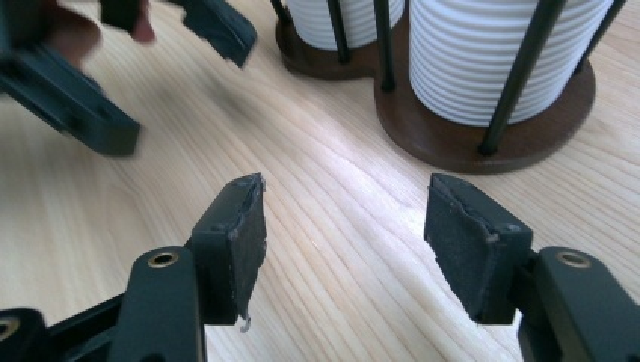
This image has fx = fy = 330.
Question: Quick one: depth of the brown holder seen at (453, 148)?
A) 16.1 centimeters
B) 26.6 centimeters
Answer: A

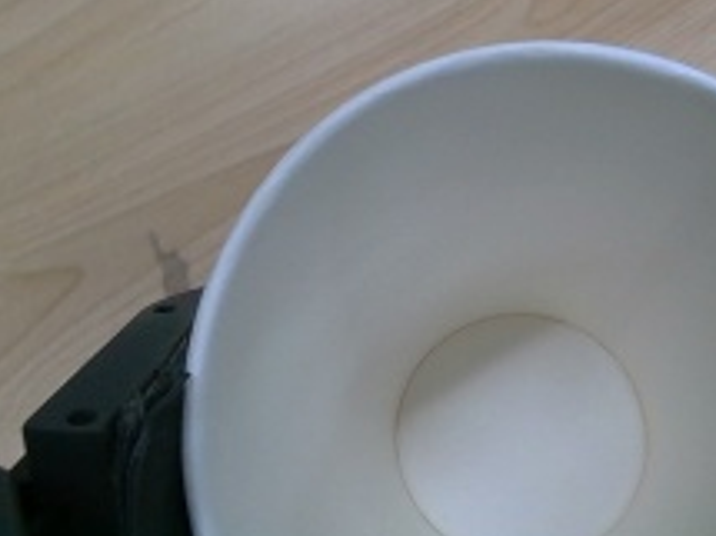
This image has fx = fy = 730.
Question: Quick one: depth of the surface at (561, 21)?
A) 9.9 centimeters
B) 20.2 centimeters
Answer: B

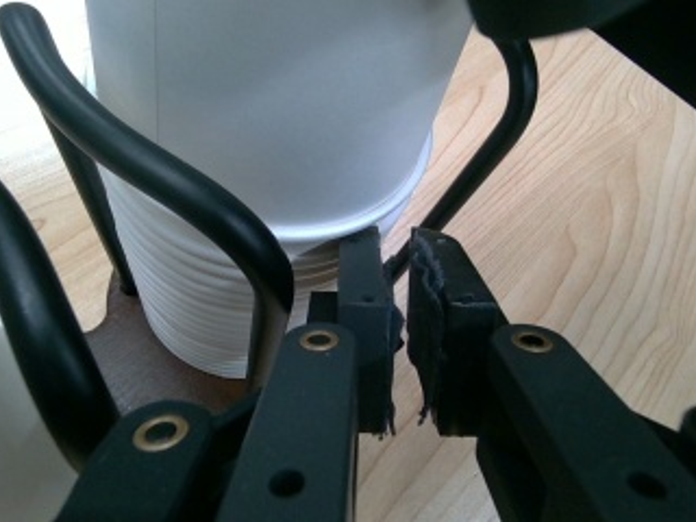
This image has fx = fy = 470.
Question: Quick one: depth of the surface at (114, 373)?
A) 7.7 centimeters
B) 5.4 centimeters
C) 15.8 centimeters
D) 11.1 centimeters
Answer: C

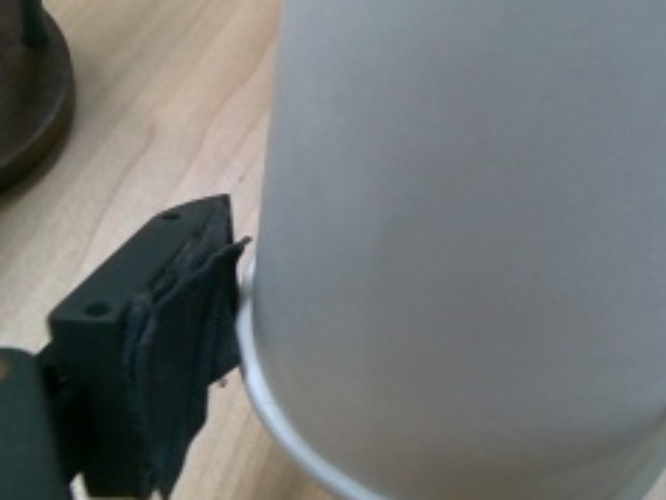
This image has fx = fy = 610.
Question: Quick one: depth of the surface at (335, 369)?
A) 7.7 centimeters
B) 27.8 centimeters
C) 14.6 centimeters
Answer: A

